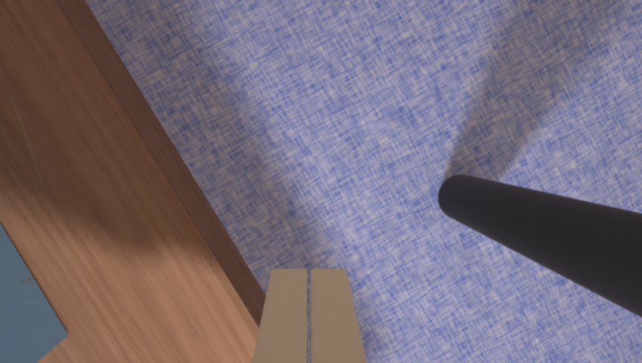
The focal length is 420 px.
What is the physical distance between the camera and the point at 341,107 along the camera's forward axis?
783 millimetres

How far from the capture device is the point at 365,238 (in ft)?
2.665

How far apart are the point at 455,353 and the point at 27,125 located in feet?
2.940

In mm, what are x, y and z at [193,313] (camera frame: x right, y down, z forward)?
(-36, 38, 119)

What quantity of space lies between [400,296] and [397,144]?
0.999ft

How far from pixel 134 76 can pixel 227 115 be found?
0.591 feet

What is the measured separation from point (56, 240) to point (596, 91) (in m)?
0.942

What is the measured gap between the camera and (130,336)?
11.8cm

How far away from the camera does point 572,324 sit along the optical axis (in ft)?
2.810

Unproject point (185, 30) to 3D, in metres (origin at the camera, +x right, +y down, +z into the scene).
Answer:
(-0.245, -0.274, 0.752)

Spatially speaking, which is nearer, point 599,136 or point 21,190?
point 21,190

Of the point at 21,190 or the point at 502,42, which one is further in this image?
the point at 502,42

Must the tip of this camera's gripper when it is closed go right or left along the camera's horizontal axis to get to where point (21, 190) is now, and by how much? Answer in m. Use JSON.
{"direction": "left", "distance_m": 0.078}

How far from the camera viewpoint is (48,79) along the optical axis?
11.0 cm

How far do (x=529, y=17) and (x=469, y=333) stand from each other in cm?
63.1

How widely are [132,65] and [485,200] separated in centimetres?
64.9

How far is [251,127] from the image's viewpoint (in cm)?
77.7

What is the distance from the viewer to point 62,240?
115mm

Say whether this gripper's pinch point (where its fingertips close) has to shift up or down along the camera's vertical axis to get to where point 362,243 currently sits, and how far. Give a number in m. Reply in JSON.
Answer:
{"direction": "down", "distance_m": 0.089}

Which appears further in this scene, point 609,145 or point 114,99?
point 609,145

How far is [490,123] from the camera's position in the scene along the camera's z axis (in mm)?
802

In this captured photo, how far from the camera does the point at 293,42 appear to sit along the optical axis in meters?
0.765

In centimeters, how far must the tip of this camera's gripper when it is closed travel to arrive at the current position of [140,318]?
5.0

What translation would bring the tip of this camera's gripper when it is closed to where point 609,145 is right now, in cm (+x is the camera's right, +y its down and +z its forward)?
(57.4, -10.3, 71.3)

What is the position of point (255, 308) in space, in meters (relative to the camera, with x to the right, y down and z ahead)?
(-0.020, 0.040, 0.129)
